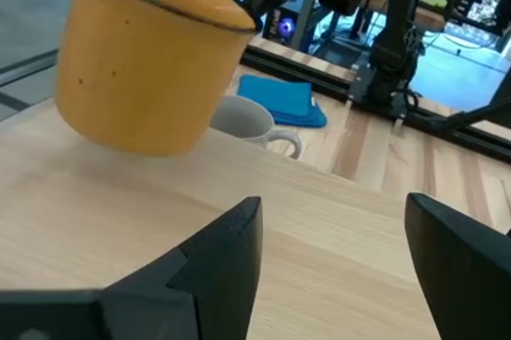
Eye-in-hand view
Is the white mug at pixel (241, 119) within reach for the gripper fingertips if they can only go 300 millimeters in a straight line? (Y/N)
N
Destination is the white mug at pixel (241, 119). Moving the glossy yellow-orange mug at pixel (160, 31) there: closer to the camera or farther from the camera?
Farther
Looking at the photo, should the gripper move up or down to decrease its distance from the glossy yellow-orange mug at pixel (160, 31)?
Up
